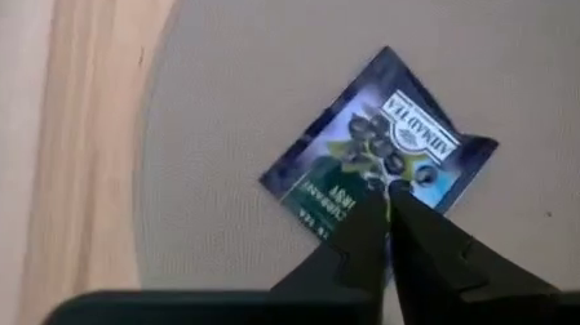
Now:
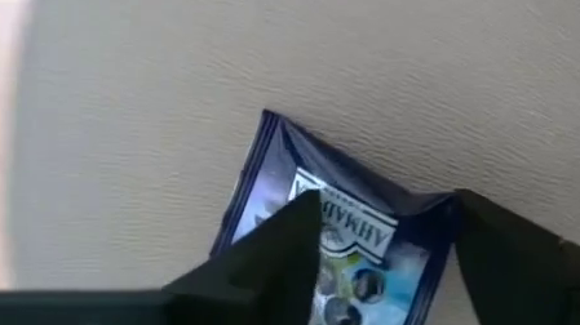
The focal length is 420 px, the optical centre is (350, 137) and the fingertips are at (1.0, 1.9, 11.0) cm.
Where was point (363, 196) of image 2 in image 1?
[441, 121]
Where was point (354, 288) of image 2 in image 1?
[416, 175]
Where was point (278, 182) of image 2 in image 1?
[378, 96]
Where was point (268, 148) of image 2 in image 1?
[377, 71]
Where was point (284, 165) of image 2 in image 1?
[387, 85]
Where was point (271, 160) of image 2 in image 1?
[378, 79]
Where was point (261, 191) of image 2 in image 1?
[362, 98]
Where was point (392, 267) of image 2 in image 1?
[444, 169]
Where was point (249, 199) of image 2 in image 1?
[351, 101]
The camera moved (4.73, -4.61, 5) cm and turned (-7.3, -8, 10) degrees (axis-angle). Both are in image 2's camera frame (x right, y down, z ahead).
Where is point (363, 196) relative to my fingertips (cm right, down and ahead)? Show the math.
In image 1: (441, 121)
Lens distortion: small
Corrected for the turn = (441, 121) rotated by (7.3, 8, -10) degrees = (497, 43)
Disparity in y = 43 − 196 = -153 px
Pixels from centre = 43 − 137 = -94 px
Depth = (focal length × move down − pixels from centre × move ahead) / disparity = (420 × (-4.61) − (-94) × 5) / (-153) = (-1936.2 − (-470)) / (-153) = -1466.2 / (-153) = 9.6 cm
Right of the camera = (x − centre x) × depth / focal length = (363 − 350) × 9.6 / 420 = 0.3 cm
Down from the camera = (y − centre y) × depth / focal length = (196 − 137) × 9.6 / 420 = 1.3 cm
From the fingertips = (right, down, depth) − fingertips = (0.3, 1.3, 9.6) − (1.0, 1.9, 11.0) = (-0.7, -0.6, -1.4) cm
Between the fingers? yes
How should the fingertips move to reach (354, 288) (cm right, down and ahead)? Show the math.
In image 1: (416, 175)
Lens distortion: small
Corrected for the turn = (416, 175) rotated by (7.3, 8, -10) degrees = (479, 104)
Disparity in y = 104 − 288 = -184 px
Pixels from centre = 104 − 137 = -33 px
Depth = (focal length × move down − pixels from centre × move ahead) / disparity = (420 × (-4.61) − (-33) × 5) / (-184) = (-1936.2 − (-165)) / (-184) = -1771.2 / (-184) = 9.6 cm
Right of the camera = (x − centre x) × depth / focal length = (354 − 350) × 9.6 / 420 = 0.1 cm
Down from the camera = (y − centre y) × depth / focal length = (288 − 137) × 9.6 / 420 = 3.5 cm
From the fingertips = (right, down, depth) − fingertips = (0.1, 3.5, 9.6) − (1.0, 1.9, 11.0) = (-0.9, 1.6, -1.4) cm
Between the fingers? maybe
